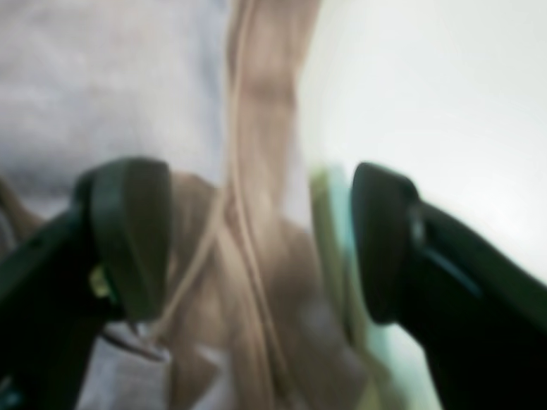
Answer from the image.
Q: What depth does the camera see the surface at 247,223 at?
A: 106 mm
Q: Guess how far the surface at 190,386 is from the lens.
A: 105 mm
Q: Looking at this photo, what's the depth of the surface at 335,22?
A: 110 mm
